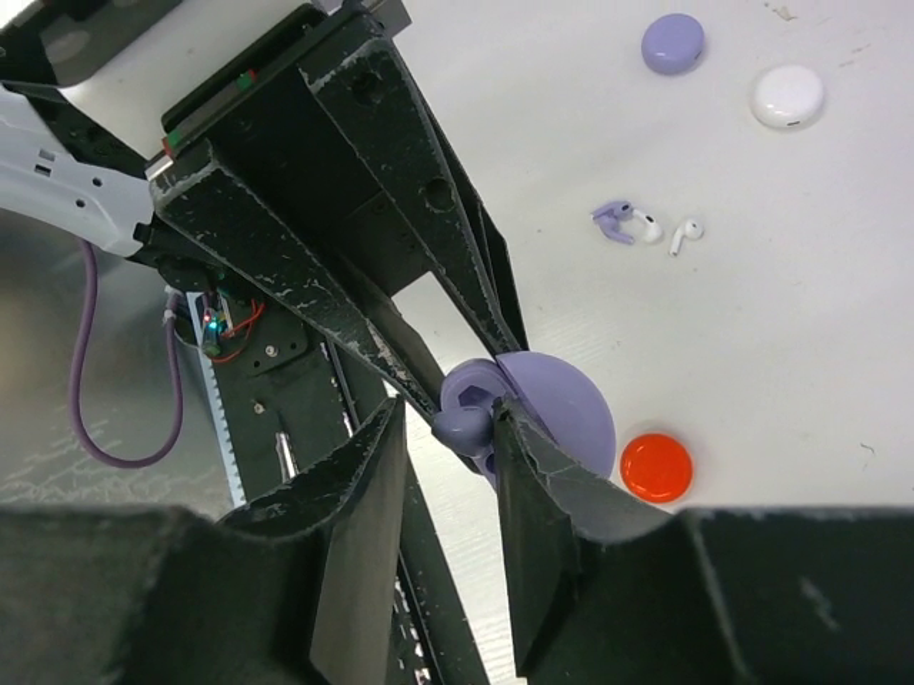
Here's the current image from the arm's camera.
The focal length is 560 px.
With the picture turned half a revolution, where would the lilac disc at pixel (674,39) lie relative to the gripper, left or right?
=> Left
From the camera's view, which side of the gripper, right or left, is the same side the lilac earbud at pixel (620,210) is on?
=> Right
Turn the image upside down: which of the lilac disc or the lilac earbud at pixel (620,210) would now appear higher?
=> The lilac earbud
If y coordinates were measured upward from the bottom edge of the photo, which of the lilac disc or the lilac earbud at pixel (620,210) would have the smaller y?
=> The lilac earbud
